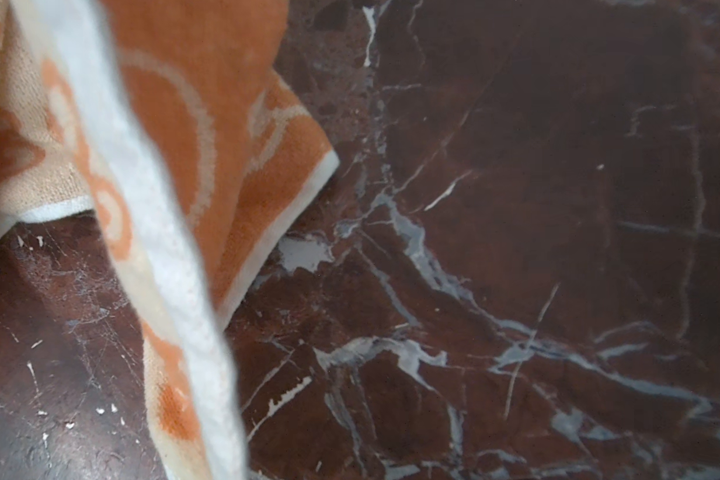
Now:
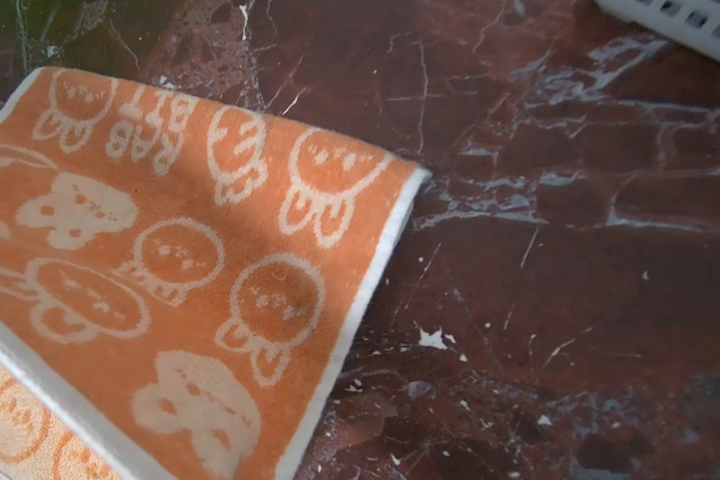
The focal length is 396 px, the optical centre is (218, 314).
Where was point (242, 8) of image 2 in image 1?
[366, 12]
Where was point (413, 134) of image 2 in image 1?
[668, 299]
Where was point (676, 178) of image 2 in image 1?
out of view
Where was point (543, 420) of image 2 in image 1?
out of view
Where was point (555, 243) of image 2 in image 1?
out of view
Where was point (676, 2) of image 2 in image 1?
out of view
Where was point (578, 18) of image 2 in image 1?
out of view
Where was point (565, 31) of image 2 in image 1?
out of view
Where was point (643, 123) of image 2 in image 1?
out of view
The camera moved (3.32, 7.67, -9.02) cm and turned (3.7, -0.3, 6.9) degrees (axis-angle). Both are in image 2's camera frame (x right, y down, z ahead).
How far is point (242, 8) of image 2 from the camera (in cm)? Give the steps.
Match in image 1: (366, 12)
Lens distortion: small, but non-square pixels can throw off triangulation
Depth by eye ≈ 26.3 cm
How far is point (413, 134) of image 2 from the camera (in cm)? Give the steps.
Match in image 1: (668, 299)
Lens distortion: small, but non-square pixels can throw off triangulation
Depth by eye ≈ 21.0 cm
